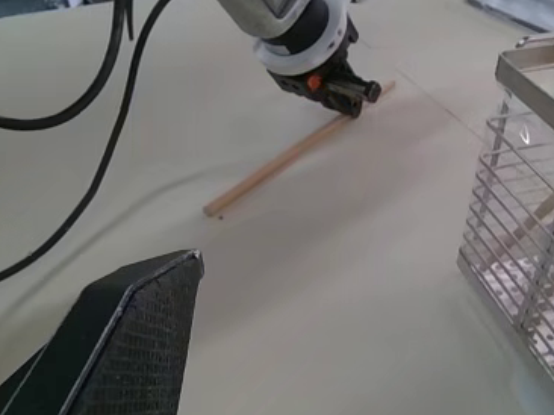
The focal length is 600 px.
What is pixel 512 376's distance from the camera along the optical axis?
29.3 centimetres

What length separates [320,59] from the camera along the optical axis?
1.336 feet

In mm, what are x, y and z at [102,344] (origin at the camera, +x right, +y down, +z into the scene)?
(-20, 16, 68)

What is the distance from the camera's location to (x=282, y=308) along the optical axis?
1.095 feet

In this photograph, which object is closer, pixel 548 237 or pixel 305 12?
pixel 548 237

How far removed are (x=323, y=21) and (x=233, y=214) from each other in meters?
0.140

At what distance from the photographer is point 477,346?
308 millimetres

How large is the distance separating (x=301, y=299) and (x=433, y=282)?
78 millimetres

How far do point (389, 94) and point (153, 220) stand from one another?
0.248 metres

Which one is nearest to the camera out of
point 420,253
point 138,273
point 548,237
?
point 138,273

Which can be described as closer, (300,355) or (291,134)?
(300,355)

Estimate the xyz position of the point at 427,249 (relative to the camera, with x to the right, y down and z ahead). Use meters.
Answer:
(0.094, 0.026, 0.368)

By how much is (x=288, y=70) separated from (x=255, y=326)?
184mm

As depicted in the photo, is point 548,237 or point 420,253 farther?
point 420,253

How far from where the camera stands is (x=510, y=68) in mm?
260

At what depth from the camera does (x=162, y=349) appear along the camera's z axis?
0.083m

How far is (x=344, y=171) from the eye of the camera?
17.09 inches

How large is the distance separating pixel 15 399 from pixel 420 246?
0.329m

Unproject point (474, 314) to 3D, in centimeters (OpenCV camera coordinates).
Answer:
(11.0, 6.0, 32.5)

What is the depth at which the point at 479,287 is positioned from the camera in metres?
0.335

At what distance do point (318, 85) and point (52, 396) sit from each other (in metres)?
0.392

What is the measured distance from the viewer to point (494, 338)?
311 millimetres

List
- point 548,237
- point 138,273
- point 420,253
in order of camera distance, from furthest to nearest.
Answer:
point 420,253 → point 548,237 → point 138,273
